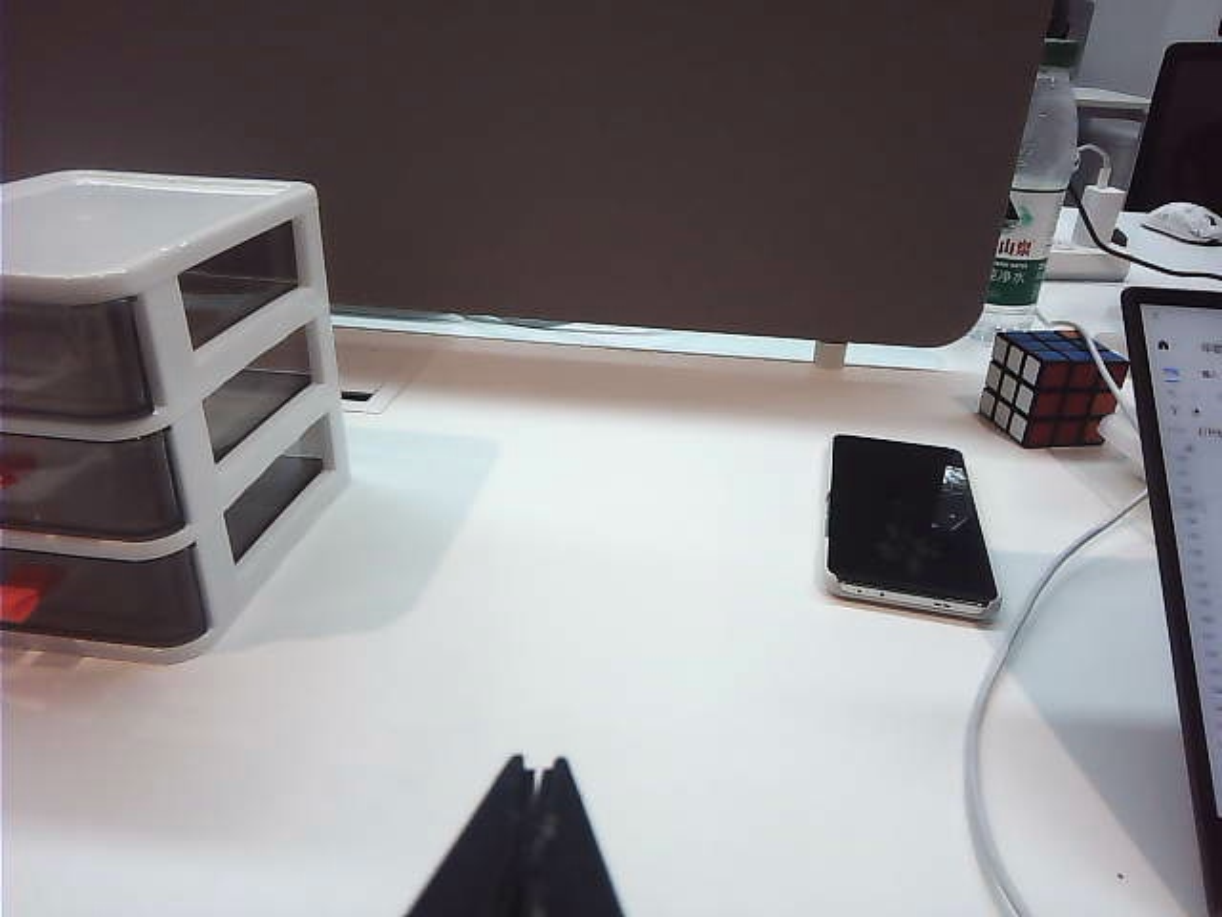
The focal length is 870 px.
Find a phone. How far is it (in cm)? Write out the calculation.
Position in the image: (907, 522)
Edge pixels: (828, 517), (983, 537)
Size in the image = sqrt((983 - 828)^2 + (537 - 517)^2) = 156 px
Real size ≈ 7.7 cm
Depth = focal length * real size / size in the image = 870 * 7.7 / 156 = 42.9 cm
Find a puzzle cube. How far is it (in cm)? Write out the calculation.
Position in the image: (1049, 383)
Edge pixels: (1047, 329), (1047, 447)
Size in the image = 447 - 329 = 118 px
Real size ≈ 7.8 cm
Depth = focal length * real size / size in the image = 870 * 7.8 / 118 = 57.5 cm
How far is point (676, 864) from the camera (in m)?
0.279
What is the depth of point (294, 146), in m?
0.622
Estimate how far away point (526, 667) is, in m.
0.358
